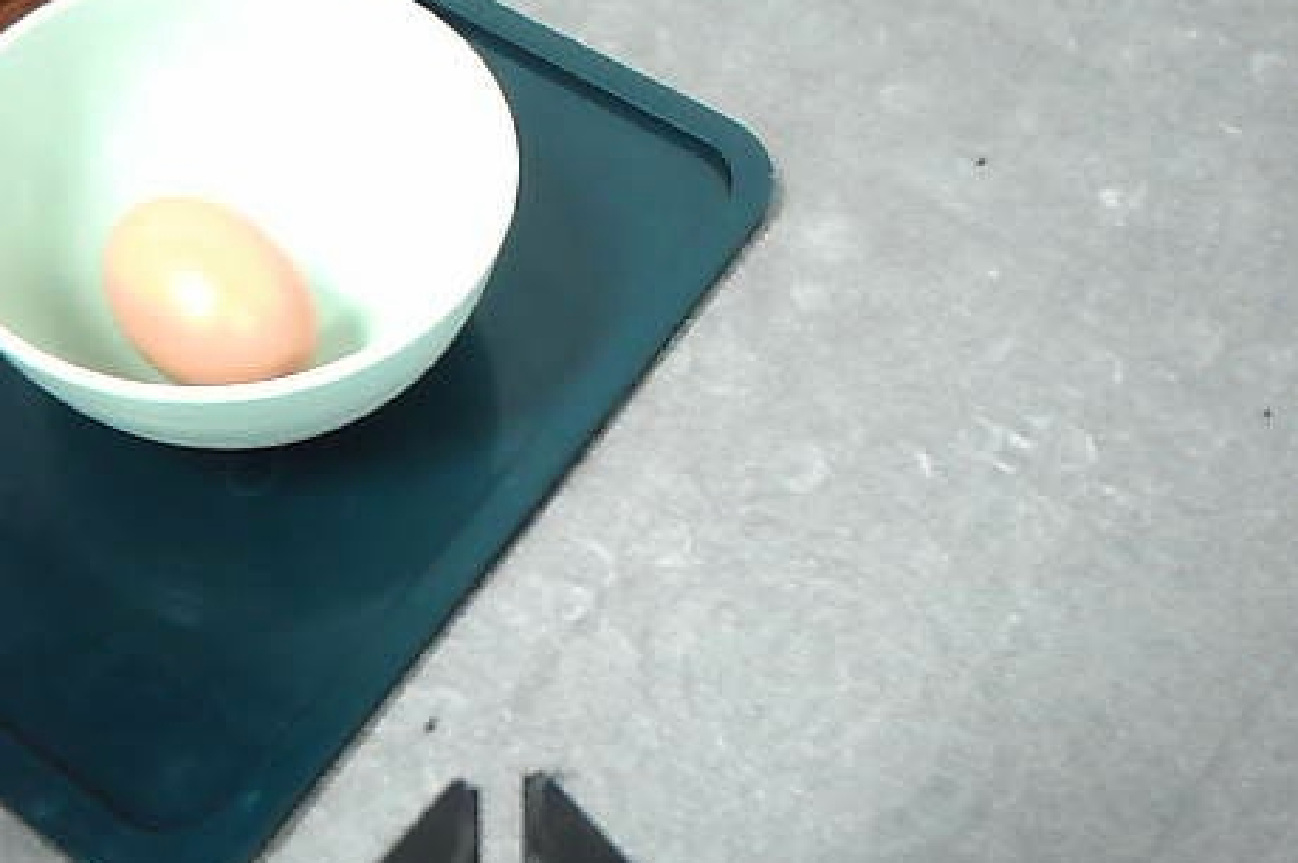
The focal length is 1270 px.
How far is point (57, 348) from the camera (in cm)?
29.8
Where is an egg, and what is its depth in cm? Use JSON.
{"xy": [210, 294], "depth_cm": 28.7}
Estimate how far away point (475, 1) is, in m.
0.40
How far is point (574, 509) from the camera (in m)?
0.32
